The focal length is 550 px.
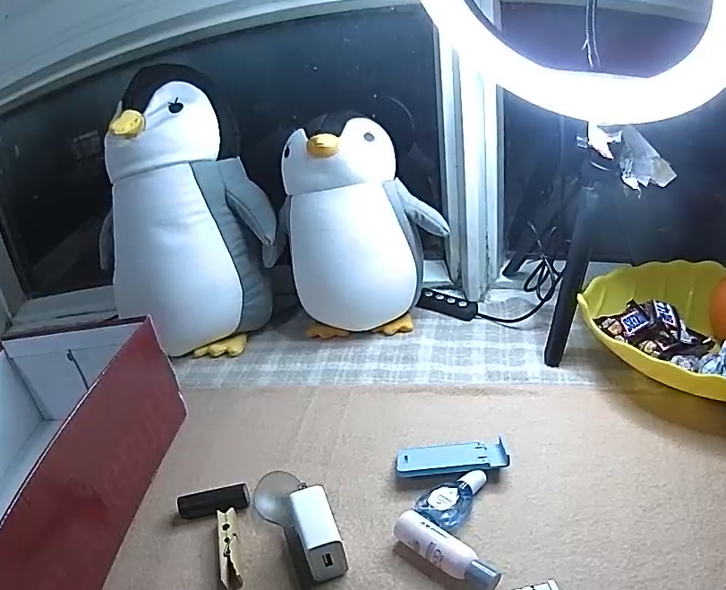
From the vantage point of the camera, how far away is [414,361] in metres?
0.496

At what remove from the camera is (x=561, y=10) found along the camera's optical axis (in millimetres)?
452

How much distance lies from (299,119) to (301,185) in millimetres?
120

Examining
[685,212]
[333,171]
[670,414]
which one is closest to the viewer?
[670,414]

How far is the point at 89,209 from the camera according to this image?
678 mm

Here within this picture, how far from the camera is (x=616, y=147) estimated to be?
417 millimetres

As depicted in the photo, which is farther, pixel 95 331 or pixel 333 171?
pixel 333 171

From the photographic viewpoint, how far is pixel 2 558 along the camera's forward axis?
23.2 cm

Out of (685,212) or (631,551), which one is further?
(685,212)

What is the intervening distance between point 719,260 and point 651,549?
416 millimetres

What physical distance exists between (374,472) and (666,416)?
0.235m

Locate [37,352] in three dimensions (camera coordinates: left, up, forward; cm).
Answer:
(30.6, -3.3, 45.6)

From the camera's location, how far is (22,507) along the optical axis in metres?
0.258

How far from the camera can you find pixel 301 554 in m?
0.322

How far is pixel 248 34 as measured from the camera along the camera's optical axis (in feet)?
1.772

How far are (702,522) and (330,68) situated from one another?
0.526 m

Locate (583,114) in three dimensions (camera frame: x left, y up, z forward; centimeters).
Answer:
(-16.4, 15.1, 39.9)

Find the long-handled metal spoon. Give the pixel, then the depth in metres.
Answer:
(304, 579), 0.303 metres
